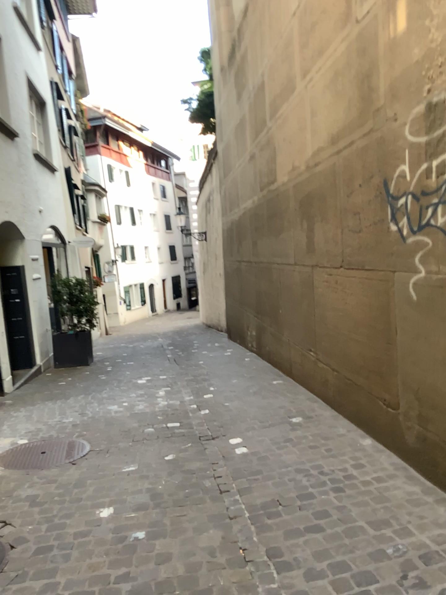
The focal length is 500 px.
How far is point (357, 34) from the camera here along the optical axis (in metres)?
3.32

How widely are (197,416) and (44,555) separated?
230 centimetres

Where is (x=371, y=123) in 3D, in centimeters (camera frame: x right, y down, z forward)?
(97, -109, 322)

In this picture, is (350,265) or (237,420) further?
(237,420)

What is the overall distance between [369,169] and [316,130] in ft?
4.10

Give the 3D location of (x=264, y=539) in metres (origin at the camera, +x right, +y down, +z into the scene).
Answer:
(0.21, 1.20, 2.40)

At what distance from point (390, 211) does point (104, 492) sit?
7.97 feet

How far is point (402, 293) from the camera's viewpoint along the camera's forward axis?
3.02m

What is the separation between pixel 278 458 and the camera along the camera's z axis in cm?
338

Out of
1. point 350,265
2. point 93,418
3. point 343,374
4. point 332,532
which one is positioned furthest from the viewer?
point 93,418

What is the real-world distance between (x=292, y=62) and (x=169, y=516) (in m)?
4.32

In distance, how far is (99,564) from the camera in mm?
2266

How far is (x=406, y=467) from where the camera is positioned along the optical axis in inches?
118

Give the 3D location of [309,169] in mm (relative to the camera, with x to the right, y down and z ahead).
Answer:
(817, -1139, 4656)

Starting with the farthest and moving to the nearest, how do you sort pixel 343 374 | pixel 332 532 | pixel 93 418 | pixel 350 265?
pixel 93 418 > pixel 343 374 > pixel 350 265 > pixel 332 532

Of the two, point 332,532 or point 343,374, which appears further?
point 343,374

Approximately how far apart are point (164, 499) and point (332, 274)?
230 centimetres

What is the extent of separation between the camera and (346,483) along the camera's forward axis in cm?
287

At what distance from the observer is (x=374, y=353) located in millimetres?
3475

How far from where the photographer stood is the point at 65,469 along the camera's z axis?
3492mm

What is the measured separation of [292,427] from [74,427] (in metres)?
2.00

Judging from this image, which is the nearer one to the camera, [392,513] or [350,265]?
[392,513]

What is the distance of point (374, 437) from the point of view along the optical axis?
11.6ft
